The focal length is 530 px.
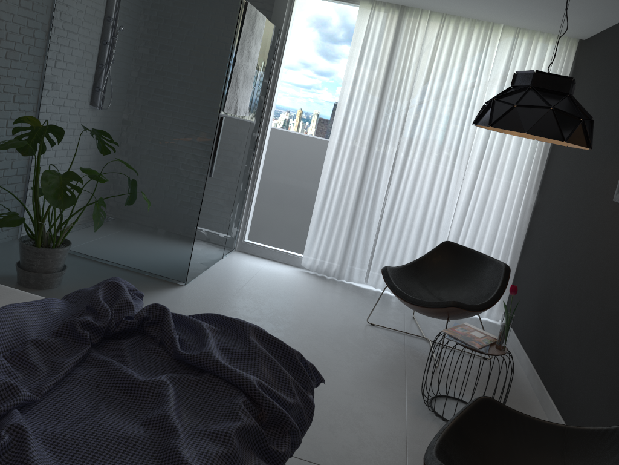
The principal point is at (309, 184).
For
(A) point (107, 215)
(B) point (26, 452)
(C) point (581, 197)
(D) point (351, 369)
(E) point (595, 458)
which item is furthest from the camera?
(A) point (107, 215)

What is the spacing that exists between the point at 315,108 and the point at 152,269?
2.04 meters

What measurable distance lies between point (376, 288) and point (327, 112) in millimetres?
1670

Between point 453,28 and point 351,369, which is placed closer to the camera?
point 351,369

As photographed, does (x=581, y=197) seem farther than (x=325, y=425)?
Yes

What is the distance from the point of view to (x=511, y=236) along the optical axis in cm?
459

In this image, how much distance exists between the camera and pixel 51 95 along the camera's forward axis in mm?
3989

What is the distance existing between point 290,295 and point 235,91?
1.64 metres

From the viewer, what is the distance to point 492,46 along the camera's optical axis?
4.48 meters

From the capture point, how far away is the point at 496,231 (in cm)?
460

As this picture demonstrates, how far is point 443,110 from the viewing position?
4619 mm

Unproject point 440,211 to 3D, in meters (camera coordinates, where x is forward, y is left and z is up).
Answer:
(4.68, -1.15, -0.24)

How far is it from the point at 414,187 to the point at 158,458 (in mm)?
3659

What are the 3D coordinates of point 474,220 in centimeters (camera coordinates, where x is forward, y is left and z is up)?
(468, -145, -31)

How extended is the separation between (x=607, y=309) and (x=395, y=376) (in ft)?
4.08

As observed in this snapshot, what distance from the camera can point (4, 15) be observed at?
349 cm

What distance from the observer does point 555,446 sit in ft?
6.82

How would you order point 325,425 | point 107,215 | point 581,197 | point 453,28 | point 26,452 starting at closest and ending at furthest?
point 26,452 < point 325,425 < point 581,197 < point 107,215 < point 453,28

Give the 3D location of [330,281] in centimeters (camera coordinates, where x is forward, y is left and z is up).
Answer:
(484, -19, -87)

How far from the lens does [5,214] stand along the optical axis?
3281mm

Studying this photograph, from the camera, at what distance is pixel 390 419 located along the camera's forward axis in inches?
109

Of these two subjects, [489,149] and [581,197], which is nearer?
[581,197]

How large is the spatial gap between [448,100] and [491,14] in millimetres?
786
